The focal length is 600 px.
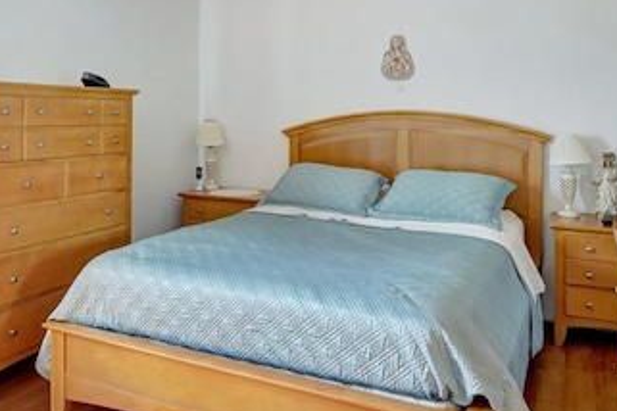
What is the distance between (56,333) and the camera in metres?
2.40

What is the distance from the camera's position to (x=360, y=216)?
3503 millimetres

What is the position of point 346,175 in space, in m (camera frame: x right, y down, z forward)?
(0.23, -0.19, 3.69)

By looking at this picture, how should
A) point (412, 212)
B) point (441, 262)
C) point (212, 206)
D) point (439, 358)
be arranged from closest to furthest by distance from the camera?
point (439, 358) < point (441, 262) < point (412, 212) < point (212, 206)

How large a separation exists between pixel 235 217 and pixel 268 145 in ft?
3.80

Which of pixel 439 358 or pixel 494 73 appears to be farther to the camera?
pixel 494 73

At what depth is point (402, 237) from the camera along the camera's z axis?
2981 mm

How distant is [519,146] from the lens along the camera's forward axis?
12.0 ft

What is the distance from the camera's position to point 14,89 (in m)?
2.51

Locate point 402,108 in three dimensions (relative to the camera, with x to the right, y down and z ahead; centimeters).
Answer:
(61, -65, 394)

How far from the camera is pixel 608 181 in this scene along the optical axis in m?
3.40

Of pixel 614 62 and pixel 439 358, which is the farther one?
pixel 614 62

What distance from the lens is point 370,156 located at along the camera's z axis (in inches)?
158

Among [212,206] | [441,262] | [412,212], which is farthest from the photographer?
[212,206]

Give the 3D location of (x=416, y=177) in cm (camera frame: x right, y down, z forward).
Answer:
(63, -17, 356)

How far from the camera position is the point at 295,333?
6.53 feet

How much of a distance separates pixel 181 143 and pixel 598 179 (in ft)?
9.15

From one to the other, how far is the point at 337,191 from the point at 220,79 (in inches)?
59.3

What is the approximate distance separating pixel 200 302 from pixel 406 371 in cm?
76

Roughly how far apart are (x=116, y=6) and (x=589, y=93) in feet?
9.62

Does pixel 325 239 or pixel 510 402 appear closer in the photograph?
pixel 510 402

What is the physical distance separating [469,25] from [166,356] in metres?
2.74

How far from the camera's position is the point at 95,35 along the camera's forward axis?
3535 mm
